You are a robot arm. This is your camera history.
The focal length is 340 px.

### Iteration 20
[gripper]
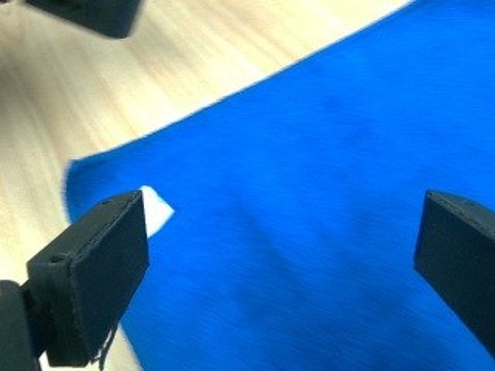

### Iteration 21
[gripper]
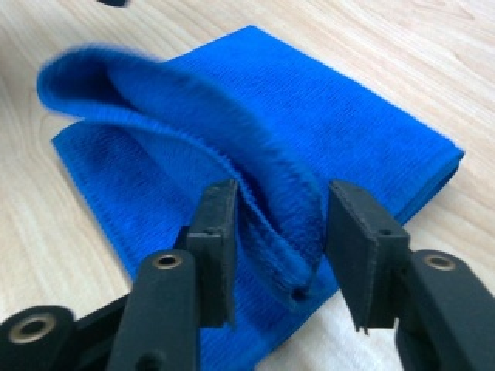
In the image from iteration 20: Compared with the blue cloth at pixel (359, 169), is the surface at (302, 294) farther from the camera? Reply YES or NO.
NO.
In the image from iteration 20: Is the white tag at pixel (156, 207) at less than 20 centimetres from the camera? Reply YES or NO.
YES.
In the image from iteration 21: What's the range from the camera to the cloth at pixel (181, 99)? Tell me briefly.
That's 12.2 centimetres.
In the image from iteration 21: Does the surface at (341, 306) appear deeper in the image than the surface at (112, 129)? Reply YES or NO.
NO.
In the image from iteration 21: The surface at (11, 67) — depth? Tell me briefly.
I'd estimate 22.9 centimetres.
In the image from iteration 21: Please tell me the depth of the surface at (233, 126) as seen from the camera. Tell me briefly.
About 11.4 centimetres from the camera.
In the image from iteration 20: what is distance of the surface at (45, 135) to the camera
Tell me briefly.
About 18.5 centimetres from the camera.
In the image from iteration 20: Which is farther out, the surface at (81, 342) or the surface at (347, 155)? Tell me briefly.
The surface at (347, 155), by depth.
